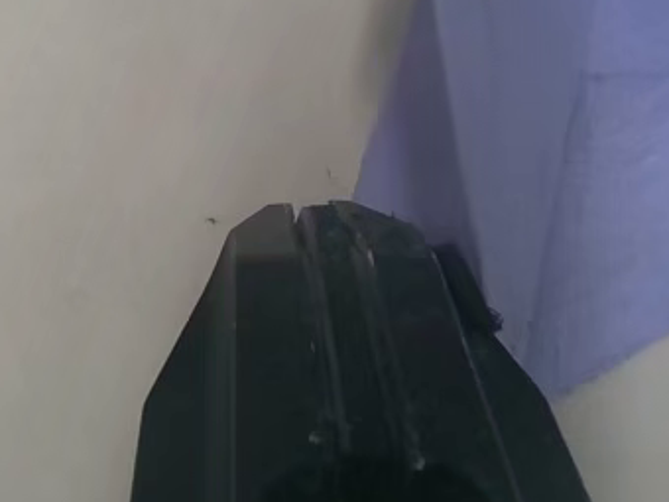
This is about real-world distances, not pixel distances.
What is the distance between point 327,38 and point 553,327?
5.4cm

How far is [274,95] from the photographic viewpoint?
0.382 feet

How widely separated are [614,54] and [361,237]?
5.5cm

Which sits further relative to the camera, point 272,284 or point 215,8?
point 215,8

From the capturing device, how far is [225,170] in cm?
11.3

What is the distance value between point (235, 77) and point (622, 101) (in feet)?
0.18

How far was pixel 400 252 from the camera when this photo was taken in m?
0.07

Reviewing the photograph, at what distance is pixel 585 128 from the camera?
10.4 cm

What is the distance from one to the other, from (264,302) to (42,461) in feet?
0.16

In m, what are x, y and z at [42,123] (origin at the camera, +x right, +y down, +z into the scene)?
(-0.047, -0.021, 0.121)

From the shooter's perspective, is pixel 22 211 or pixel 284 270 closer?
pixel 284 270

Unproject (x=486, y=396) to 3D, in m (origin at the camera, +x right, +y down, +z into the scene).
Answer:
(0.012, 0.011, 0.064)

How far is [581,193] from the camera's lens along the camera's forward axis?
10.2 cm

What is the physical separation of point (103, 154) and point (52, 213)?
12mm

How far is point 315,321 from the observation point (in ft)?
0.22

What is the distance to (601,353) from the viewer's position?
9.6 centimetres

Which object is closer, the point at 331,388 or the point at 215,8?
the point at 331,388

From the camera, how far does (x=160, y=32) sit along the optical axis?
0.411 ft

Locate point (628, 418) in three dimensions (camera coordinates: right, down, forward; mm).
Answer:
(33, 19, 93)

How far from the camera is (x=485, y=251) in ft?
0.33
